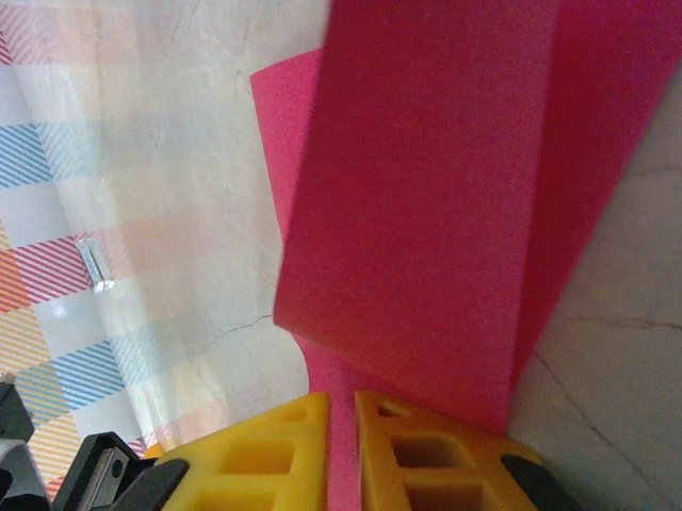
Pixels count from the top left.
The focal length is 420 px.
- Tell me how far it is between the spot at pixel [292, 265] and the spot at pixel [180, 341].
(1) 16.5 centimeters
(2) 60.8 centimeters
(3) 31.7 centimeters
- (1) 16.5 centimeters
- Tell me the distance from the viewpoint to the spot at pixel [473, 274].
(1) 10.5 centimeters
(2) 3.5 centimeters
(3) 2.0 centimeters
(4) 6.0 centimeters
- (4) 6.0 centimeters
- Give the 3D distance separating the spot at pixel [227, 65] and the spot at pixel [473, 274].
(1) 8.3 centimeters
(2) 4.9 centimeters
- (1) 8.3 centimeters
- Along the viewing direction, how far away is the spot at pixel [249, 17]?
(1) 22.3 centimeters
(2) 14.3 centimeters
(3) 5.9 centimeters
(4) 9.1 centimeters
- (4) 9.1 centimeters
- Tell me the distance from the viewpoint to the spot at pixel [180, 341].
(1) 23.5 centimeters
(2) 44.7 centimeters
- (1) 23.5 centimeters
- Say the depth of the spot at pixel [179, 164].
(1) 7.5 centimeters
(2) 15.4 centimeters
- (2) 15.4 centimeters
